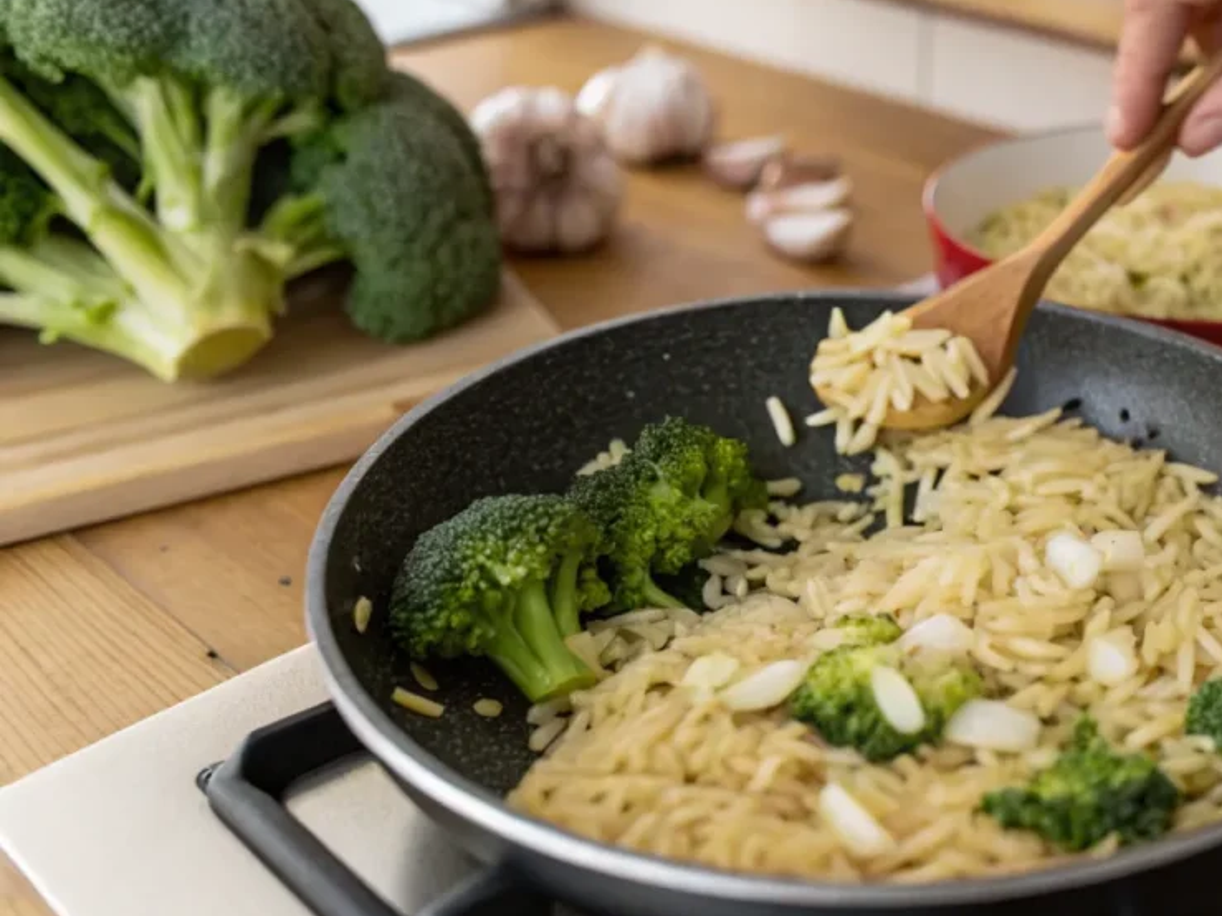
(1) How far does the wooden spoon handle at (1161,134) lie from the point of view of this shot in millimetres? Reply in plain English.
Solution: That's 674 mm.
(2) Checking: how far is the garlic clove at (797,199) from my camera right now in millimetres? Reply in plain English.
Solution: It's roughly 833 mm from the lens.
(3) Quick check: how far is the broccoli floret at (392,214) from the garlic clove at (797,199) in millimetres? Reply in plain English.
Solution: Looks like 164 mm.
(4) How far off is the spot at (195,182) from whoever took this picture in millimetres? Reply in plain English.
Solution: I'd estimate 716 mm.
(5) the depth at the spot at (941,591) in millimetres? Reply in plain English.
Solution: Close to 581 mm.
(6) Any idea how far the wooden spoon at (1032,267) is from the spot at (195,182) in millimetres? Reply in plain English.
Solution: I get 268 mm.
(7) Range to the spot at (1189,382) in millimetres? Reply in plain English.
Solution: It's about 635 mm away.
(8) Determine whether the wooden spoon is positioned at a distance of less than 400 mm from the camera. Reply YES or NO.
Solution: NO.
